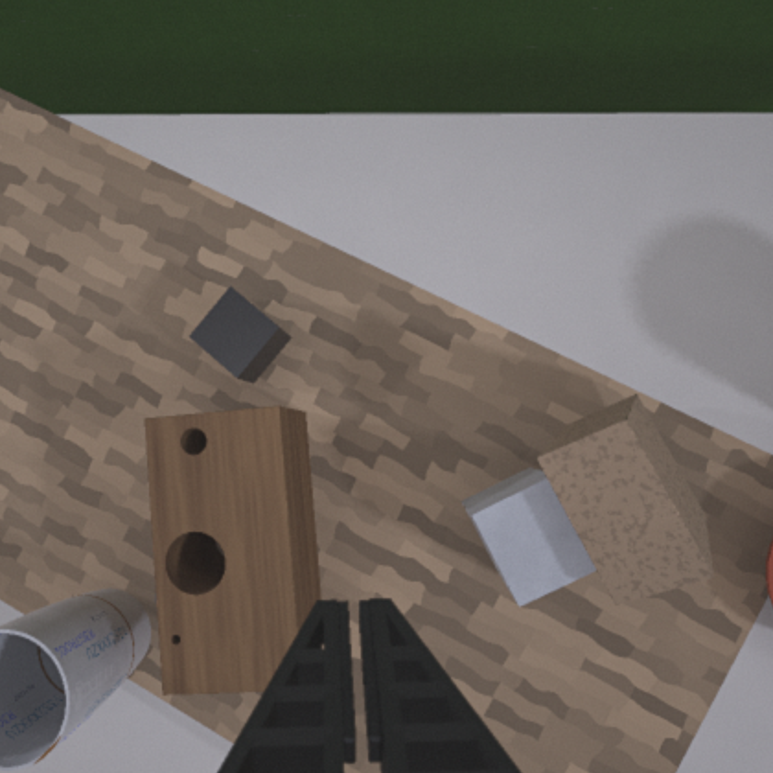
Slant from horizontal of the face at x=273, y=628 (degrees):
0
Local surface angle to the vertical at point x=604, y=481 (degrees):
66
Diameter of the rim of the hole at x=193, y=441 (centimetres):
1.4
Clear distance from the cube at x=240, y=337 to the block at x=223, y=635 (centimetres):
2.1
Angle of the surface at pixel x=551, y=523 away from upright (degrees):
90
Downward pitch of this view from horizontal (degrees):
85
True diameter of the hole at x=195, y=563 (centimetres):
3.2
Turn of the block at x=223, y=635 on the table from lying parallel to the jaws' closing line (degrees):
87
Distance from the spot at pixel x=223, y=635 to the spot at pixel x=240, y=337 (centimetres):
16.1
